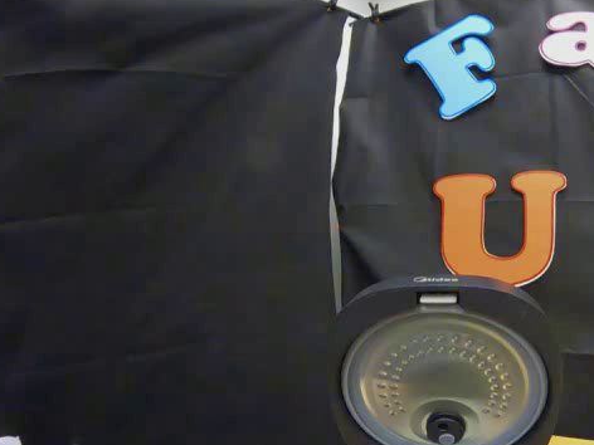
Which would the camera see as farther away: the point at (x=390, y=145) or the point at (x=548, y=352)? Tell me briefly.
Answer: Looks like the point at (x=390, y=145).
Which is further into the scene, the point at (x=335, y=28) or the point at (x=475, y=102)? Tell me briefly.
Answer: Probably the point at (x=335, y=28).
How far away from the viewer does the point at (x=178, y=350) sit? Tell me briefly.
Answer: Estimated at 0.851 meters.
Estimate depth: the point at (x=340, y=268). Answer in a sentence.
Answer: It's roughly 1.062 meters from the lens.
